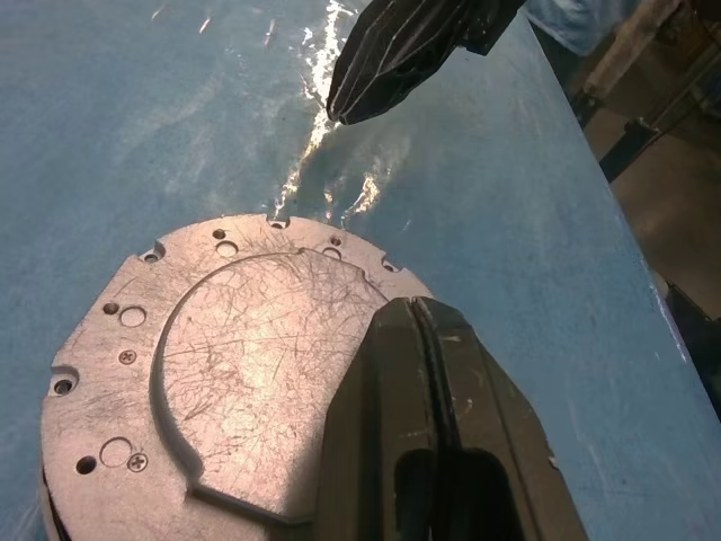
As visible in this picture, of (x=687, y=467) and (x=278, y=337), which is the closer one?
(x=278, y=337)

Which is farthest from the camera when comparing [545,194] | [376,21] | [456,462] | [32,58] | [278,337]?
[545,194]

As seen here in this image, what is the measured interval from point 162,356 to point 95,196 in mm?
94

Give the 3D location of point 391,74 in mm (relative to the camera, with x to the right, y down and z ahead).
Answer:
(10, -69, 151)

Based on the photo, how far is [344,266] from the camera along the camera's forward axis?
11.6 cm

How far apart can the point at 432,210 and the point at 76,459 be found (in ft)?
0.532

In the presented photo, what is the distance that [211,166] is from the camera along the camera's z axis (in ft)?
0.581

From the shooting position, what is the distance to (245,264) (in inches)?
4.24

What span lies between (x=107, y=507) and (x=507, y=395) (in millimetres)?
68

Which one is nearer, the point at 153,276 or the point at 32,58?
the point at 153,276

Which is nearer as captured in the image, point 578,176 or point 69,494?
point 69,494

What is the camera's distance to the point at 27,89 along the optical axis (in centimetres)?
17.2

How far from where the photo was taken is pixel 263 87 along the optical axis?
0.219m

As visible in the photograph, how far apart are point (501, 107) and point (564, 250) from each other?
121mm

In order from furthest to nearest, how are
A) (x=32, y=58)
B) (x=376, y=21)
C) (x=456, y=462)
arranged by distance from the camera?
1. (x=32, y=58)
2. (x=376, y=21)
3. (x=456, y=462)

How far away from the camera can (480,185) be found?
225 mm

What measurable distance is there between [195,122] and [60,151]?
0.053 m

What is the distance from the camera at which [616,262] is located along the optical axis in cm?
22.1

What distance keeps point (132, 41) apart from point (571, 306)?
239 millimetres

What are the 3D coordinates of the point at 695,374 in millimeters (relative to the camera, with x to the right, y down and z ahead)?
(143, 43, 188)

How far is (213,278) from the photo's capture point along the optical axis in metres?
0.103

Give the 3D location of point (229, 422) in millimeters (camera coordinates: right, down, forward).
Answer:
(-25, 27, 81)

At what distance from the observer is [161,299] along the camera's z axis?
0.097 metres
